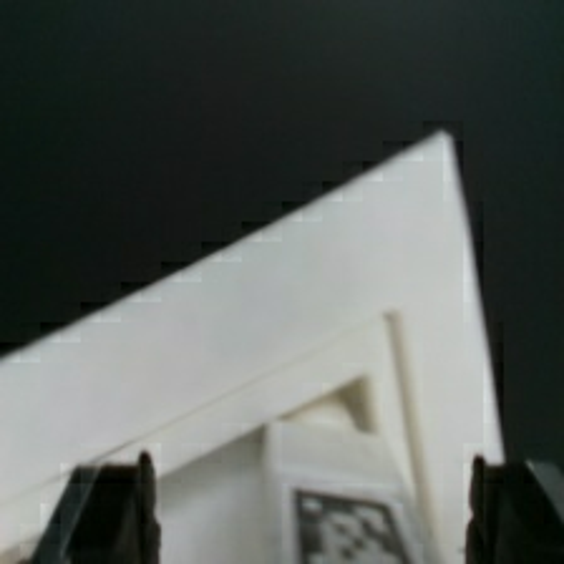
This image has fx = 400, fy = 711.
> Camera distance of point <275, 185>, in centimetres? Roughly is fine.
Somewhere near 13 centimetres.
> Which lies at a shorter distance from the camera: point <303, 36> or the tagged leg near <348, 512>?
That would be the tagged leg near <348, 512>.
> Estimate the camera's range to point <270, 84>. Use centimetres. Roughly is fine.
Roughly 13 centimetres from the viewpoint.
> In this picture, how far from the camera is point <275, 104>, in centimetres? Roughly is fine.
13 centimetres or so.
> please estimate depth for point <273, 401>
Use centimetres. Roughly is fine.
Roughly 10 centimetres from the viewpoint.
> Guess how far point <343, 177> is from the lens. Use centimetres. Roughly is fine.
It's 13 centimetres away.
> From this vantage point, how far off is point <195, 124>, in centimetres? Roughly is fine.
The depth is 13 centimetres.
